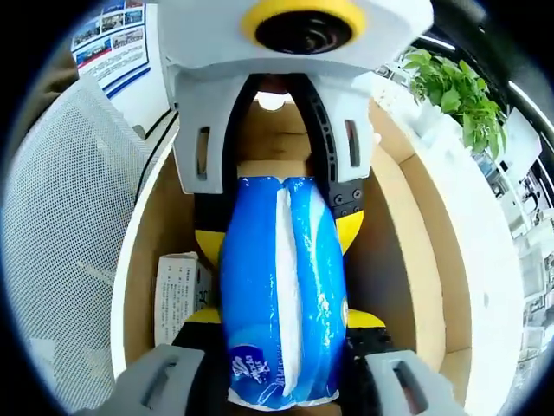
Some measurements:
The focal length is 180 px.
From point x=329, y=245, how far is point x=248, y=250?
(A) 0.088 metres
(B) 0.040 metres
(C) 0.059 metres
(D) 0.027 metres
B
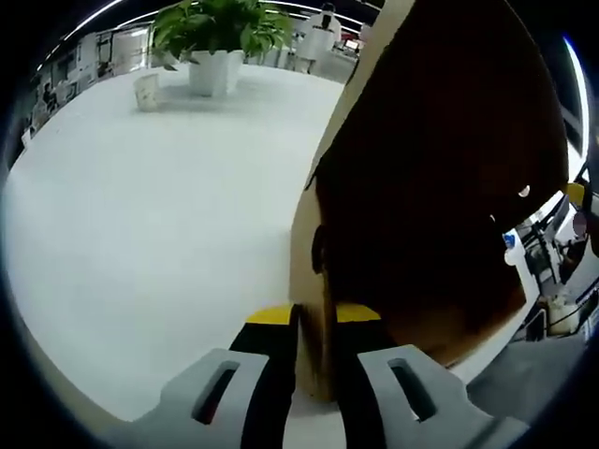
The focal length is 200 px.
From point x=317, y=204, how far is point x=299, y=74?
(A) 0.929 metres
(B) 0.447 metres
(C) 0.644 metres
A
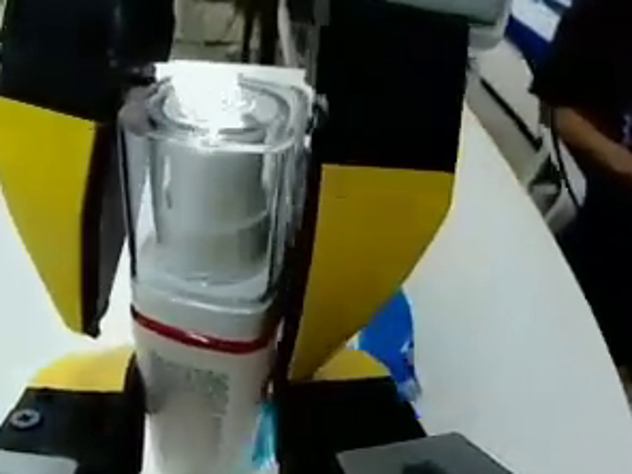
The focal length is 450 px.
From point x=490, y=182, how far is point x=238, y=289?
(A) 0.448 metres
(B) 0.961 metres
A
